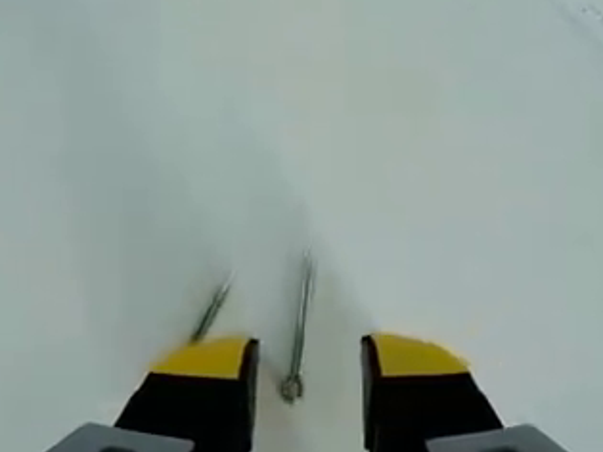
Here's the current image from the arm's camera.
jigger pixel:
jigger not found
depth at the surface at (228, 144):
6.3 in
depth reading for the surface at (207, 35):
7.0 in
